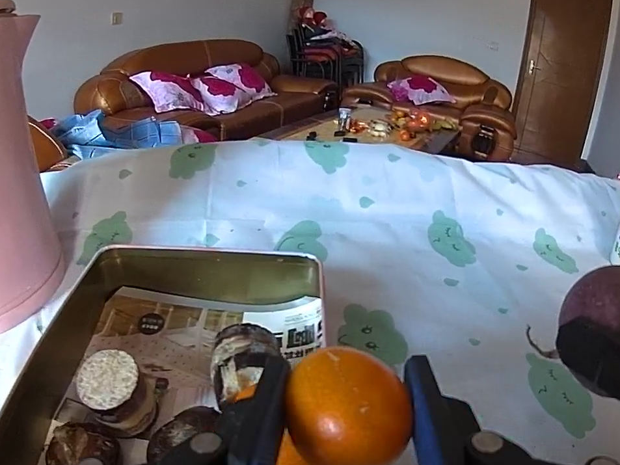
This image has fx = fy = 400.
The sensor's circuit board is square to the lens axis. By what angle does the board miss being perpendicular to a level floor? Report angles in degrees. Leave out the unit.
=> 29
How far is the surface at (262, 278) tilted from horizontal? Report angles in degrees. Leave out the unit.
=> 89
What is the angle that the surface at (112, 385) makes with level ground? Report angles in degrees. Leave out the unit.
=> 8
